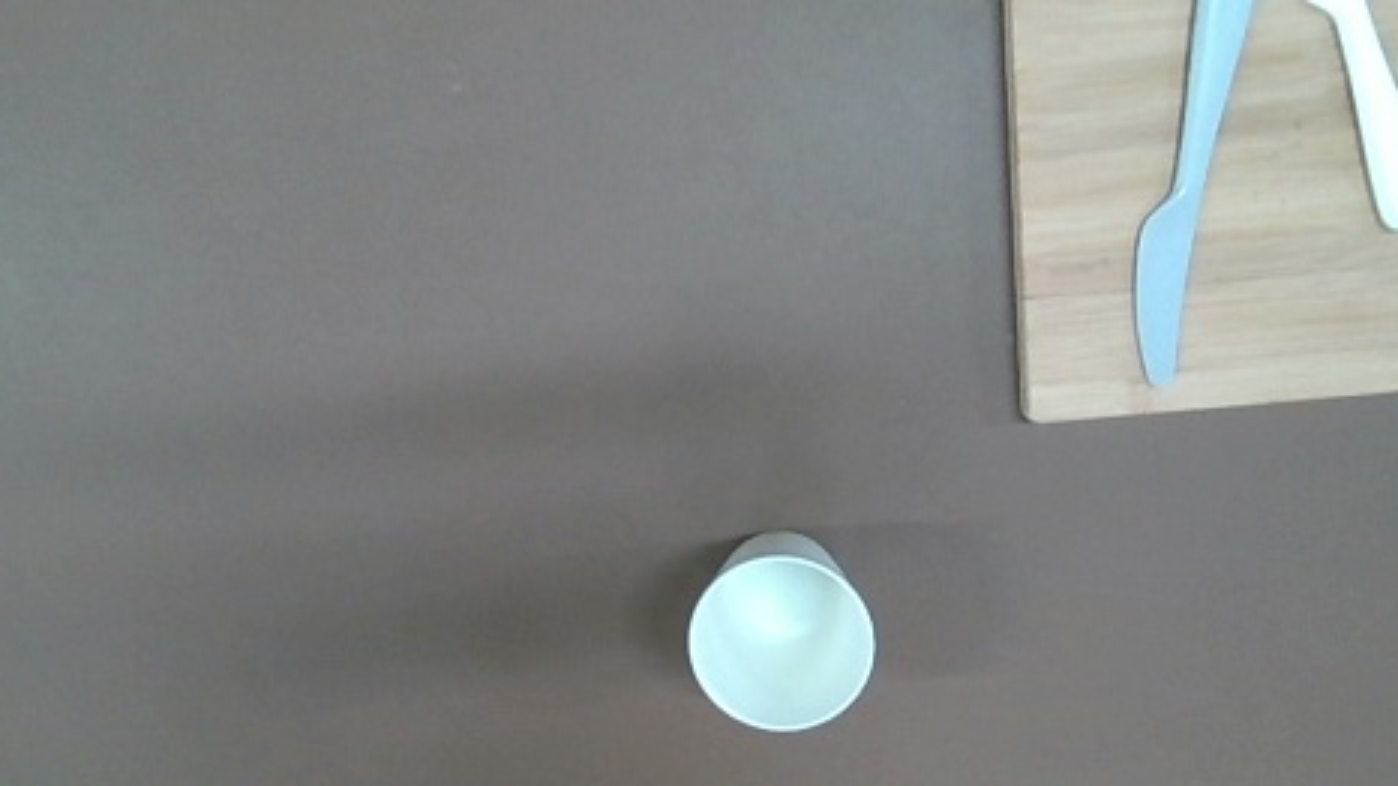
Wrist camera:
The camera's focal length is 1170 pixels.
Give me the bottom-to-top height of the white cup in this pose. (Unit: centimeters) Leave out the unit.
7.3

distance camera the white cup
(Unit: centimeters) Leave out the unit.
53.6

